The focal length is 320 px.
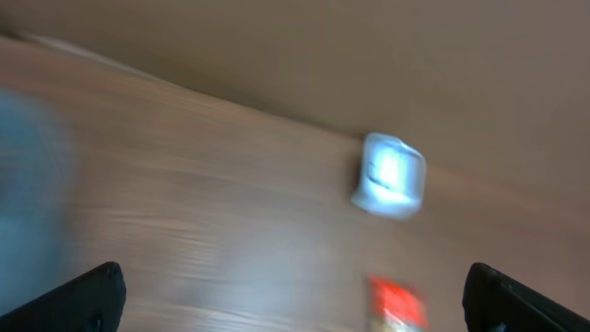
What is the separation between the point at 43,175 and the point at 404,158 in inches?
23.74

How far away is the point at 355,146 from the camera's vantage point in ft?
2.28

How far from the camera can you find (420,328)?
562mm

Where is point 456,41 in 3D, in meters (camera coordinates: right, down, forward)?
(0.237, -0.184, 0.474)

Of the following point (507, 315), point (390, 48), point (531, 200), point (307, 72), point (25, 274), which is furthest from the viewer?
point (531, 200)

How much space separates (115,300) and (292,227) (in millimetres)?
487

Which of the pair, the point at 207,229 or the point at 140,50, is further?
the point at 140,50

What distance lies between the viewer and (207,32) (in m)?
0.54

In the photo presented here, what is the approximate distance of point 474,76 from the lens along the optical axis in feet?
1.72

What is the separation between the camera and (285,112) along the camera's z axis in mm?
672

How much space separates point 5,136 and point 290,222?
0.47 meters

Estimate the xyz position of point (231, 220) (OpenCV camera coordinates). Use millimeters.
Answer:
(-108, 93, 541)

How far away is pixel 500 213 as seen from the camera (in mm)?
743

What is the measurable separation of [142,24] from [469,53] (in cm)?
53.3

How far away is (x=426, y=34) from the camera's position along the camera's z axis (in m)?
0.47

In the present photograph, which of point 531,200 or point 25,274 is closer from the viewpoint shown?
point 25,274

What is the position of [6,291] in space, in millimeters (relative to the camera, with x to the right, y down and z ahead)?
(-356, 155, 385)

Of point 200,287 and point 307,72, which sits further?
point 307,72

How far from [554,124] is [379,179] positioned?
1.109 ft

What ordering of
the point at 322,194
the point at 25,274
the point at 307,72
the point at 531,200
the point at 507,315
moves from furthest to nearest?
the point at 531,200, the point at 322,194, the point at 307,72, the point at 25,274, the point at 507,315

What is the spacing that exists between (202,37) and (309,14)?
193 mm

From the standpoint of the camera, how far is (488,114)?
0.59m

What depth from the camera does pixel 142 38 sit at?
0.57m
